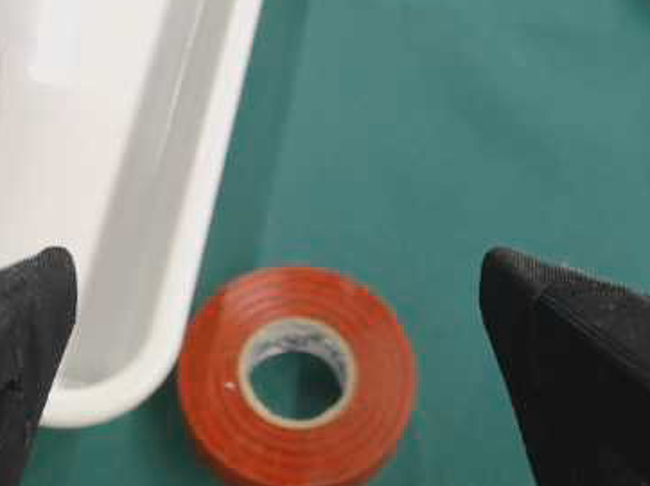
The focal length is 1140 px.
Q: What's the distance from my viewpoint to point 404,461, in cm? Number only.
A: 36
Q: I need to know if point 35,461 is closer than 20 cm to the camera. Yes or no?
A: no
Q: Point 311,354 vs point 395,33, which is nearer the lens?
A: point 311,354
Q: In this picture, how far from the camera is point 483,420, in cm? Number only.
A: 37
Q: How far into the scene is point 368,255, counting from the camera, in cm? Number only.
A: 40
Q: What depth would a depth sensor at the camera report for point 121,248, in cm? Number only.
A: 39
